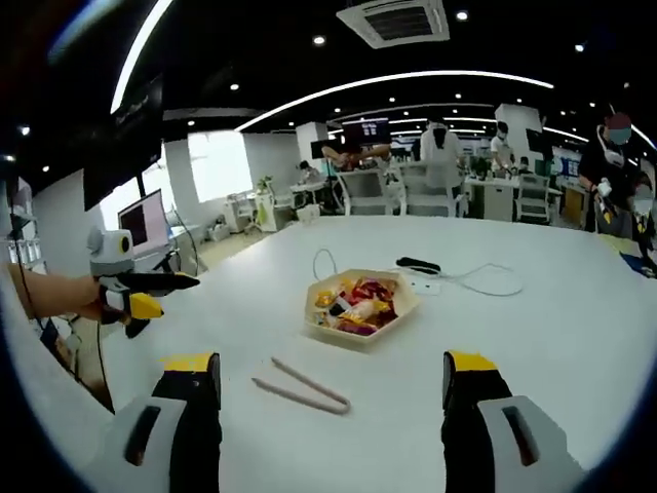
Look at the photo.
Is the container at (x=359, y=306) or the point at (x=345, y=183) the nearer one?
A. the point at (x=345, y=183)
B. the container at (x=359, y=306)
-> B.
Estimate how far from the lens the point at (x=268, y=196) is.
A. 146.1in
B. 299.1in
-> A.
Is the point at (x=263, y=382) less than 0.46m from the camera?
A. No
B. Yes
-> B.
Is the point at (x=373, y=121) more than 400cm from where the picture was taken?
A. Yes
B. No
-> B.
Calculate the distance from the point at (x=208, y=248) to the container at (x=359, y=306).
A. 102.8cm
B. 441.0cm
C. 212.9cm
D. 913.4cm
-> B.
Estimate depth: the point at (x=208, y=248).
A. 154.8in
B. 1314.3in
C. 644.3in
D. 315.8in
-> A.
